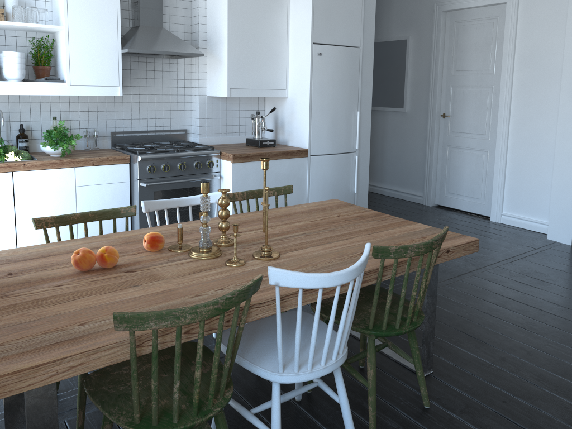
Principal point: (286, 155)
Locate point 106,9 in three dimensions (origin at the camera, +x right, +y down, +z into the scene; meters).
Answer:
(-1.34, -1.10, 3.69)

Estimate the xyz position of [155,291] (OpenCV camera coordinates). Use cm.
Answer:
(-44, 46, 166)

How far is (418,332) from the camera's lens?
289 cm

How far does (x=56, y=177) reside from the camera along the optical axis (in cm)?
350

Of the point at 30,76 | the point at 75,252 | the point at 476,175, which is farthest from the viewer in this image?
the point at 476,175

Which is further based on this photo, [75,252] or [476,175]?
[476,175]

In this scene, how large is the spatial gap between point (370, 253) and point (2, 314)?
4.47ft

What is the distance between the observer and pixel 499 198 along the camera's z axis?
5.35 metres

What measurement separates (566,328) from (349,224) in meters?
1.59

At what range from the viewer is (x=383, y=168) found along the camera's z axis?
6722mm

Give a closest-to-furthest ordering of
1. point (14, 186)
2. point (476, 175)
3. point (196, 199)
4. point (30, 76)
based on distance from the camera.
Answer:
point (196, 199), point (14, 186), point (30, 76), point (476, 175)

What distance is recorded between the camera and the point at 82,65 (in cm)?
364

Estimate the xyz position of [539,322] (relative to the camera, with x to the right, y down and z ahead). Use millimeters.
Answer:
(1572, 1031, 3052)

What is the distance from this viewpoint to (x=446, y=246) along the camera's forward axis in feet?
7.20

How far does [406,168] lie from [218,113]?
2.89 meters

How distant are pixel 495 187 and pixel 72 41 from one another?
14.4 ft

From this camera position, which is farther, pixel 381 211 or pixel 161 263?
pixel 381 211

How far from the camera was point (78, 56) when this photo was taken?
3.61 m

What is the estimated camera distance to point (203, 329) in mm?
1370

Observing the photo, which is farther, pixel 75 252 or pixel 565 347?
pixel 565 347

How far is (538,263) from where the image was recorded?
4.10 m

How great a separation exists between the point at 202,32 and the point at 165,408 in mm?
3511

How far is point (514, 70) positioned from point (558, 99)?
0.55 meters
